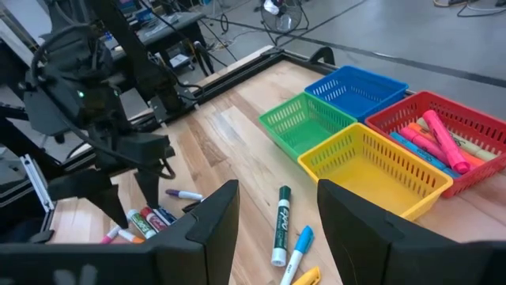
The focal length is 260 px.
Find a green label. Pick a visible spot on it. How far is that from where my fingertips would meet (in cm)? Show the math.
Where the fingertips would meet: pixel (277, 188), depth: about 10.9 cm
Green label: pixel (283, 210), depth: about 36.3 cm
Ahead = object depth - fingertip depth = 36.3 - 10.9 = 25.4 cm
Right of the fingertips: about 3.3 cm
Down from the fingertips: about 7.6 cm
Straight-line distance = sqrt(ahead^2 + right^2 + down^2) = sqrt(25.4^2 + 3.3^2 + 7.6^2) = 26.7 cm
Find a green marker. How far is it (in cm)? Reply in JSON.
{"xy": [278, 260], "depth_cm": 31.2}
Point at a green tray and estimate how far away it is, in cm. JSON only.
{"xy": [301, 123], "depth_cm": 52.3}
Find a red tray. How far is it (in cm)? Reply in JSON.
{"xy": [482, 129], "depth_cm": 33.8}
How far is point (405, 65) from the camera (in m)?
2.203
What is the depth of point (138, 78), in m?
0.645
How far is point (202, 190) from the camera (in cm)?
47.6
